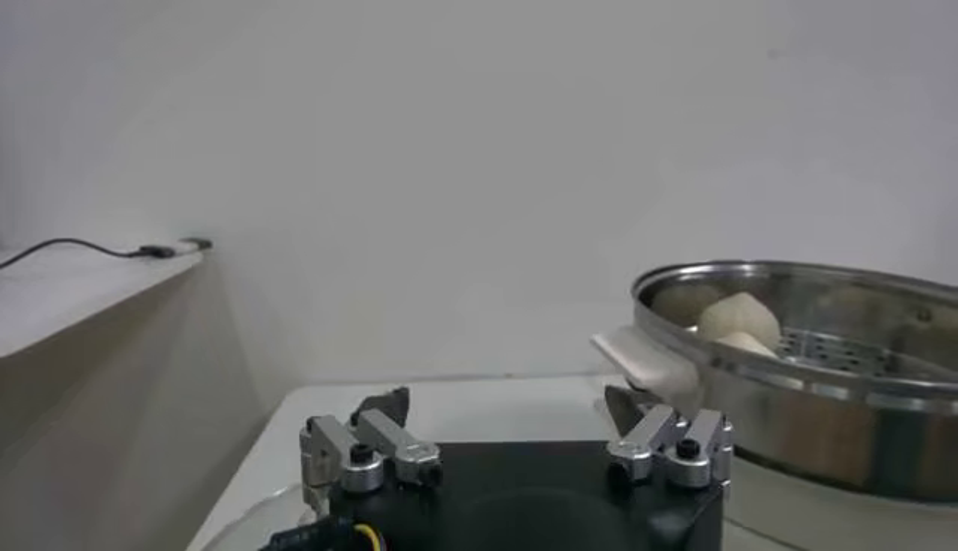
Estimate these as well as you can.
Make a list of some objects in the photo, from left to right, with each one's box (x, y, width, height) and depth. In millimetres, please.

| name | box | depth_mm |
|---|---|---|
| white shelf | [0, 247, 202, 111] | 494 |
| black usb cable | [0, 238, 213, 32] | 669 |
| stainless steel steamer pot | [629, 261, 329, 241] | 273 |

